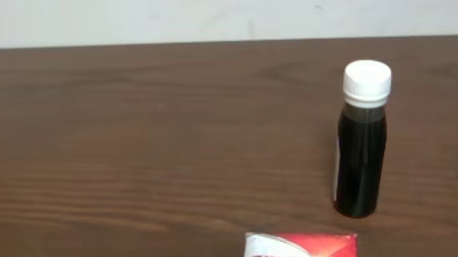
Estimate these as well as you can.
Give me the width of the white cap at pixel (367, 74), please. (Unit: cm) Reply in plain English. From the image, the width of the white cap at pixel (367, 74) is estimated at 2.9 centimetres.
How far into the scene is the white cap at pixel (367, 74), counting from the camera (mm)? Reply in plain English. Relative to the camera, the white cap at pixel (367, 74) sits at a depth of 280 millimetres.
